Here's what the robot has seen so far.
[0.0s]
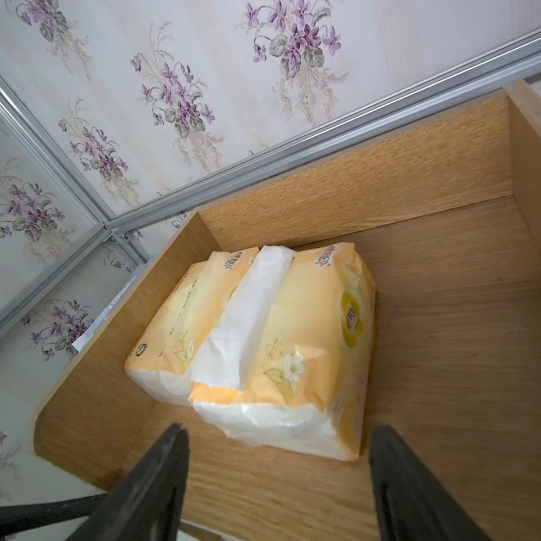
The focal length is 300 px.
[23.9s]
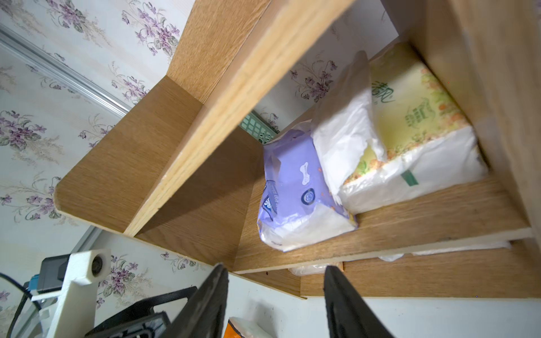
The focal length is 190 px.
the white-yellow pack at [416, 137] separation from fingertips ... 0.117 m.
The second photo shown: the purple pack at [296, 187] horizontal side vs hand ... Right.
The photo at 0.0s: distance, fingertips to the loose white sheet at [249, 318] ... 0.101 m.
